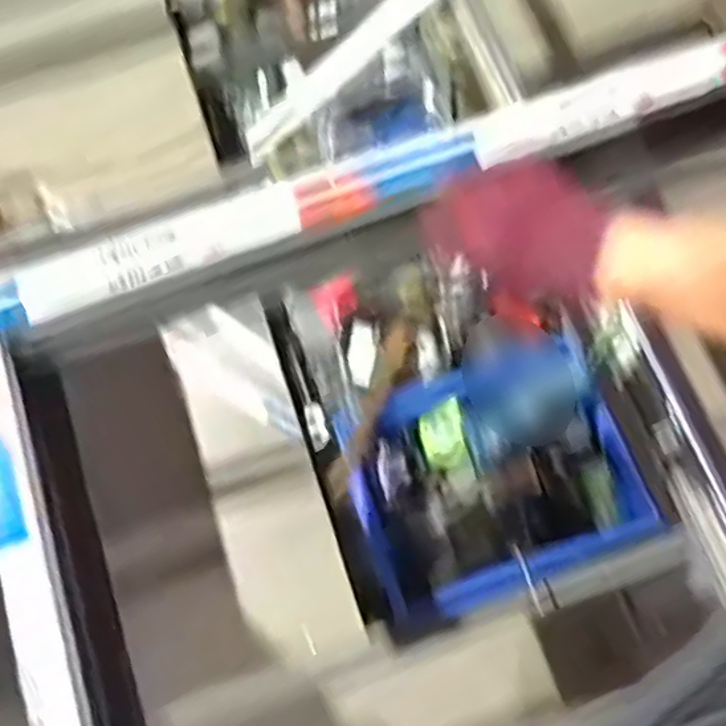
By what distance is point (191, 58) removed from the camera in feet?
4.39

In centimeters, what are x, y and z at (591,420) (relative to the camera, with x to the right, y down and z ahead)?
(29.2, 7.4, 100.0)

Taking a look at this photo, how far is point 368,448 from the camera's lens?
40.50 inches

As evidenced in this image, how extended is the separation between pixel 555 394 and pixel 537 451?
77mm

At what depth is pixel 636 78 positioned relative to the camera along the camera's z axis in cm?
65.2

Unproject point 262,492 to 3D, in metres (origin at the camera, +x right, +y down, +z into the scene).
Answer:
(-0.200, 0.260, 1.592)

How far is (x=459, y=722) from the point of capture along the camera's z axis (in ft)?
4.55

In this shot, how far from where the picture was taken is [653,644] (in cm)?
129.2

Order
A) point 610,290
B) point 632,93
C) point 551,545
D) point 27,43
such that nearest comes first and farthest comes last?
1. point 610,290
2. point 632,93
3. point 551,545
4. point 27,43

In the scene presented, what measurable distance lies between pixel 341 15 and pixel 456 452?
2.609 feet

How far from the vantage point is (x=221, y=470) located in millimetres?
1603

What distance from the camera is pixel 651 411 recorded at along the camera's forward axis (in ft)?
3.02

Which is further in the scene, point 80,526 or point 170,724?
point 170,724

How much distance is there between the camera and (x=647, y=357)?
91.5cm

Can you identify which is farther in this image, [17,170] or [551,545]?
[17,170]

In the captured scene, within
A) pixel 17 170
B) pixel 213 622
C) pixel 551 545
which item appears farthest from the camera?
pixel 17 170

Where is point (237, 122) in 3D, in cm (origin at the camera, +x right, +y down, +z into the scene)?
(-20.9, -40.3, 135.2)

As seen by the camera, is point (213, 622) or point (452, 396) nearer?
point (452, 396)

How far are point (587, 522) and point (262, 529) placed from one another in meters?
0.74

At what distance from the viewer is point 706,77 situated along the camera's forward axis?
0.65 m

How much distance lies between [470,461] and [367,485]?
135mm

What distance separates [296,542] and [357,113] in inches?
31.35

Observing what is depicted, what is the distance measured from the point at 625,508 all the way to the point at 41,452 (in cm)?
70.2
